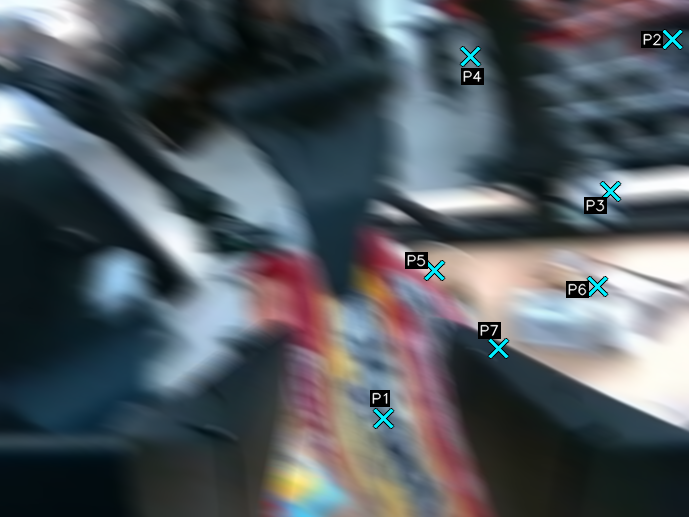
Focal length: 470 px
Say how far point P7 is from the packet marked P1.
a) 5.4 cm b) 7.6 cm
b
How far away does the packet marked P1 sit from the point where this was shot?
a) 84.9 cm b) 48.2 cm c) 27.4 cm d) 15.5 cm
d
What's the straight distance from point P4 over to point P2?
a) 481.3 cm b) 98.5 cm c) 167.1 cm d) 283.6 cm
b
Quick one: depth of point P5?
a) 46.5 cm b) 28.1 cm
a
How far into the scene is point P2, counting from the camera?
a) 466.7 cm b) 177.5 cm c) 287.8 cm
b
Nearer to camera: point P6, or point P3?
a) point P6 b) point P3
a
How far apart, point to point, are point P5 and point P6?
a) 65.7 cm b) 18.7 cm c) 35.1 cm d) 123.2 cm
b
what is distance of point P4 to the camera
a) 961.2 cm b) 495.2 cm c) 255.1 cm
c
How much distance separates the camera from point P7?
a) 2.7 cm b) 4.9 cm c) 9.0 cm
c
